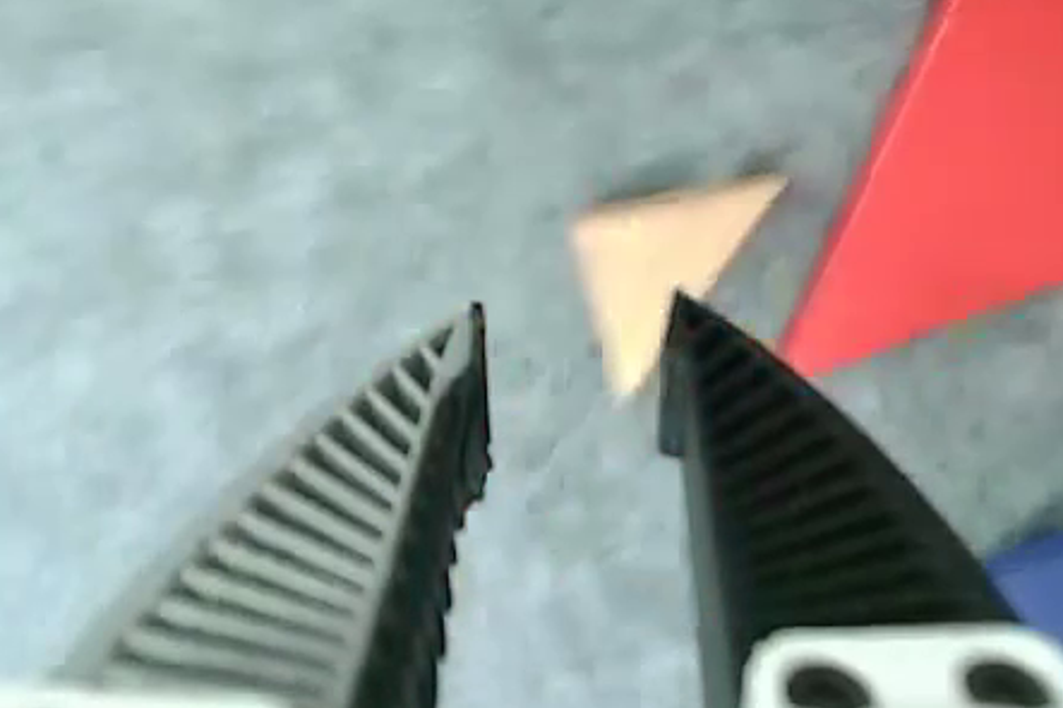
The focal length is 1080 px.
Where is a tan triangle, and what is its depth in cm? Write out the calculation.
Location: (663, 258)
Endpoints: (593, 207), (709, 291)
Size in the image = sqrt((709 - 593)^2 + (291 - 207)^2) = 143 px
Physical size: about 2.3 cm
Depth = focal length * physical size / size in the image = 1080 * 2.3 / 143 = 17.4 cm
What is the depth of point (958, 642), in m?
0.076
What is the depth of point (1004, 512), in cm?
19.2
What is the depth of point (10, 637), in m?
0.212
